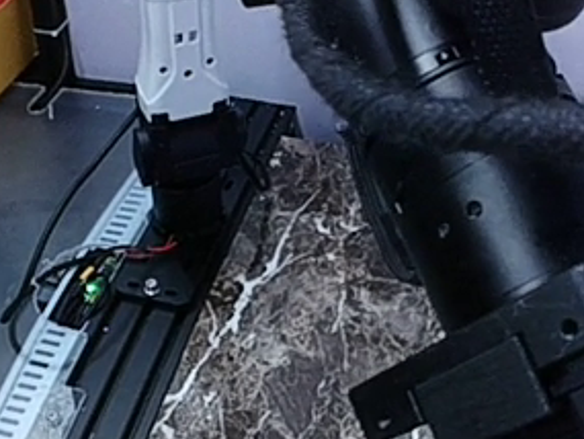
In the real scene, the spot at pixel (156, 74) and the spot at pixel (361, 286) are separated by 24.9 cm, point to point.
The spot at pixel (156, 74) sits 48.7 cm from the camera.
The camera is separated from the spot at pixel (39, 185) by 68.8 cm.
Looking at the spot at pixel (312, 99) and the spot at pixel (361, 286), the camera sits closer to the spot at pixel (361, 286).
The spot at pixel (281, 267) has a depth from the camera of 61.3 cm.
